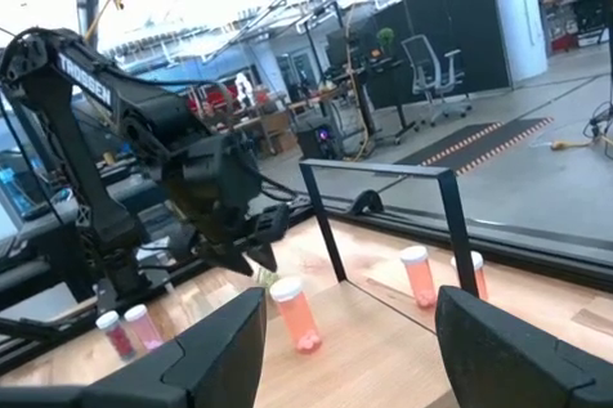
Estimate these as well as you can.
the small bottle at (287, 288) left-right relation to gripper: left
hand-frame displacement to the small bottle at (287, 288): 33 mm left, 118 mm down, 228 mm forward
